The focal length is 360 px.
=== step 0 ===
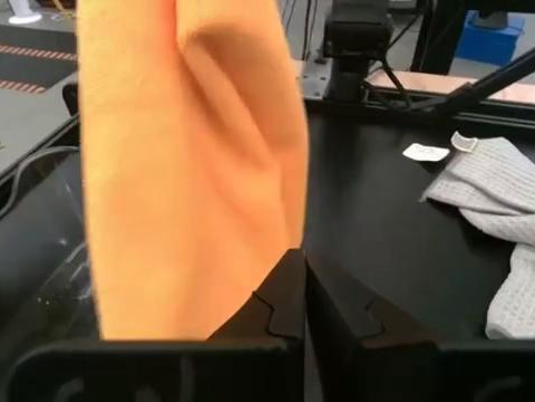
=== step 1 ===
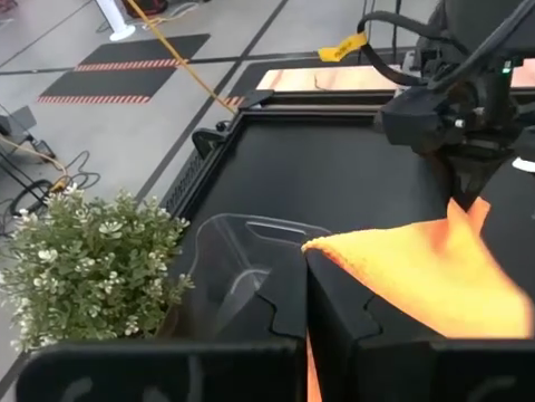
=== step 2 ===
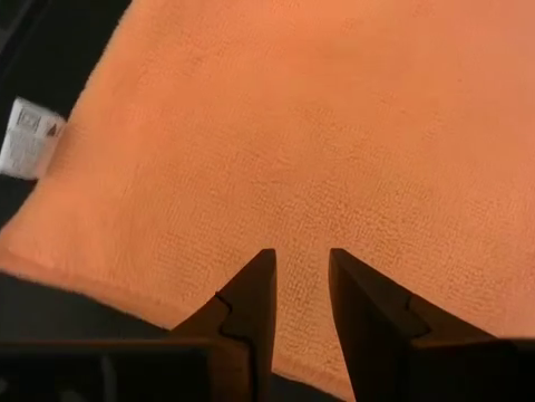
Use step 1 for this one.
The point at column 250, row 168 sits 25.1 inches from the camera.
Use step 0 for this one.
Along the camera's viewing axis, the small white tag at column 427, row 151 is 18.7 inches out.
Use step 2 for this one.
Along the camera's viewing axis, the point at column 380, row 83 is 5.9 inches out.
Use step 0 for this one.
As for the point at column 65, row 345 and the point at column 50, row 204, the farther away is the point at column 50, row 204.
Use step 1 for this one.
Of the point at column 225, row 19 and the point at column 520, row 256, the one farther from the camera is the point at column 225, row 19.
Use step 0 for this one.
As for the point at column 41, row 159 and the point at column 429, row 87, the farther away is the point at column 429, row 87.
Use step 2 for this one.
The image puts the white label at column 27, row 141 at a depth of 5.1 inches.
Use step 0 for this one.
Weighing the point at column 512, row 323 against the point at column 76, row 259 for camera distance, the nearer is the point at column 512, row 323.
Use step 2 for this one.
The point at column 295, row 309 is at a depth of 5.2 inches.
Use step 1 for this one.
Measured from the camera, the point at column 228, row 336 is 2.3 inches away.
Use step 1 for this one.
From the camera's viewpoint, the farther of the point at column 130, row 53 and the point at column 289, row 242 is the point at column 130, row 53.
